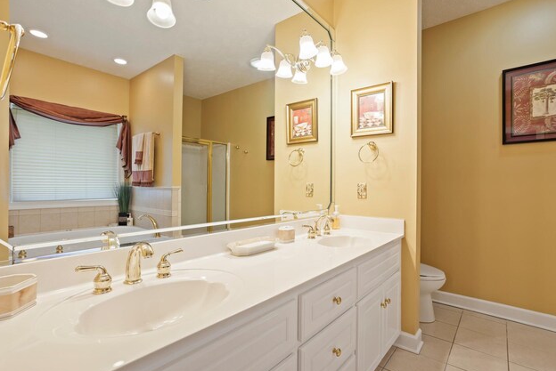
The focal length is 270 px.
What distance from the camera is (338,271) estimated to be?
1142 mm

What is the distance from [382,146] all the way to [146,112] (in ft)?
5.15

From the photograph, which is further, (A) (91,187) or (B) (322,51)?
(B) (322,51)

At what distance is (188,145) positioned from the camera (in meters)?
1.24

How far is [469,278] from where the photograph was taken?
96.3 inches

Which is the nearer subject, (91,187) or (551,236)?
(91,187)

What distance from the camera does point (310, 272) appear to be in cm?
103

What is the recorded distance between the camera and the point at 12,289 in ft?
2.18

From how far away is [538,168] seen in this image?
2134 mm

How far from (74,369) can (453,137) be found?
3010 millimetres

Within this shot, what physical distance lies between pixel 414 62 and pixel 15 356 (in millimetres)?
2270

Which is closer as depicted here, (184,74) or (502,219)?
(184,74)

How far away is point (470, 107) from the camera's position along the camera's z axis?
96.6 inches

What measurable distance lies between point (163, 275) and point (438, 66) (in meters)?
3.02

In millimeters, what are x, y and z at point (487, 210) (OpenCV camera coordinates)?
(1868, 222, 2362)

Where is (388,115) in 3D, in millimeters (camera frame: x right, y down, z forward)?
(792, -503, 1897)

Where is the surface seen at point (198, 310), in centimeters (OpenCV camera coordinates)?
(-27, 43, 91)

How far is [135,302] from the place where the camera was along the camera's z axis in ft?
2.80

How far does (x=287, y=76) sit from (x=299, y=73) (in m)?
0.16

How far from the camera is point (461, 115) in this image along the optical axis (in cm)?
250

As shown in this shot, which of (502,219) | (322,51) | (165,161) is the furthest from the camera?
(502,219)

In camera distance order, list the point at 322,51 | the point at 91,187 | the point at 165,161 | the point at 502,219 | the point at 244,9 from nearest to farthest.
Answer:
the point at 91,187 → the point at 165,161 → the point at 244,9 → the point at 322,51 → the point at 502,219

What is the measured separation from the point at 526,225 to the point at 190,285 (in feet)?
8.77
